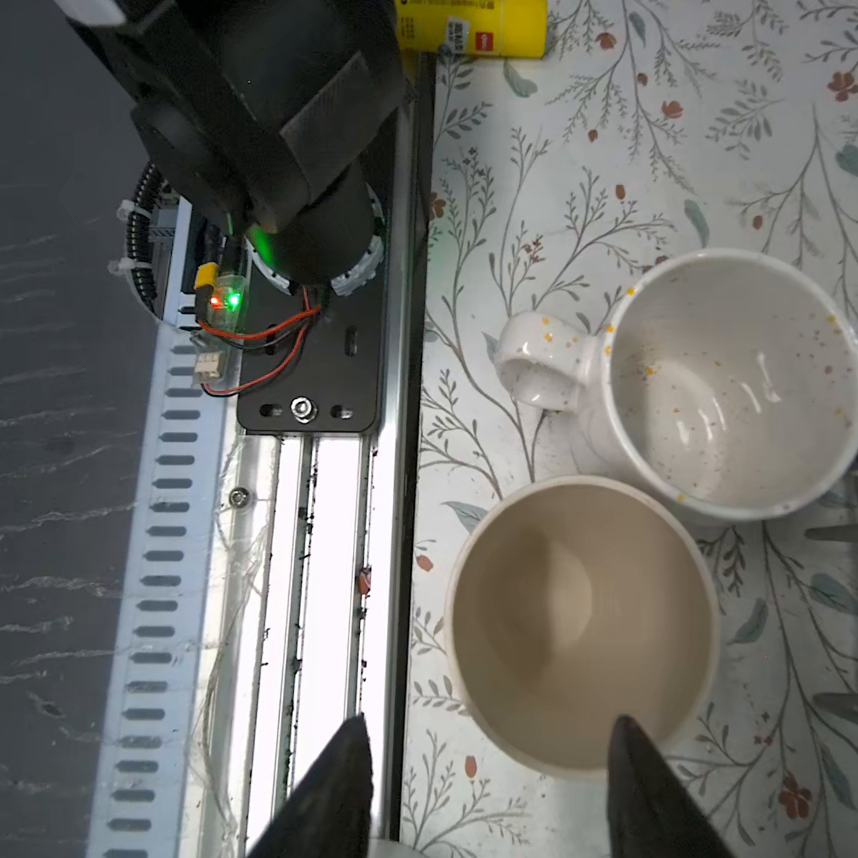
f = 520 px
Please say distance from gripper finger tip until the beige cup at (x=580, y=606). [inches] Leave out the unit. 6.3
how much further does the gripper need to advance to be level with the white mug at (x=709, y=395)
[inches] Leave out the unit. 7.0
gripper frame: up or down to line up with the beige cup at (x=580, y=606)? down
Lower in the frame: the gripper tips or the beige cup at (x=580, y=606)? the gripper tips
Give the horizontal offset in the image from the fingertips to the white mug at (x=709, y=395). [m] 0.112 right
